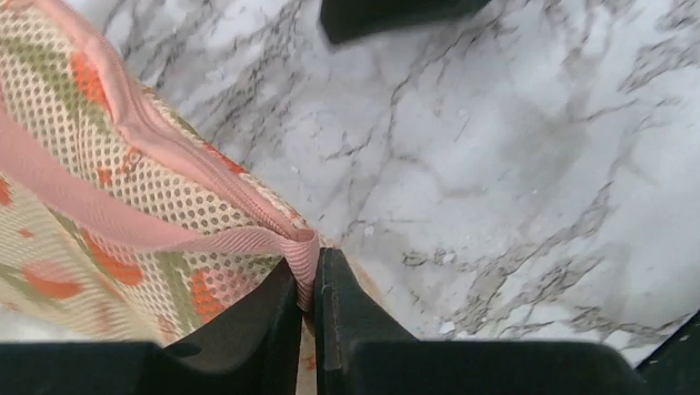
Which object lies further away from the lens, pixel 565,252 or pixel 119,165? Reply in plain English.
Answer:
When pixel 565,252 and pixel 119,165 are compared by camera distance, the farther is pixel 565,252.
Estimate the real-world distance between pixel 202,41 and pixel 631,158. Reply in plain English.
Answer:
The straight-line distance between pixel 202,41 and pixel 631,158 is 0.247 m.
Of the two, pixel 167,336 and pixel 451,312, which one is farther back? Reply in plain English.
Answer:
Comparing pixel 167,336 with pixel 451,312, the object at greater depth is pixel 451,312.
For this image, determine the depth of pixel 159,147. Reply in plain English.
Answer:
In this image, the depth of pixel 159,147 is roughly 0.142 m.
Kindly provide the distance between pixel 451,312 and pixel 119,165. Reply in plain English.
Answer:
Taking depth into account, pixel 451,312 and pixel 119,165 are 0.188 m apart.
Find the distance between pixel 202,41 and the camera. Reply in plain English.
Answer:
The depth at pixel 202,41 is 0.271 m.
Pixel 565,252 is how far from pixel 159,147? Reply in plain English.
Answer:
The segment joining pixel 159,147 and pixel 565,252 has a length of 0.217 m.
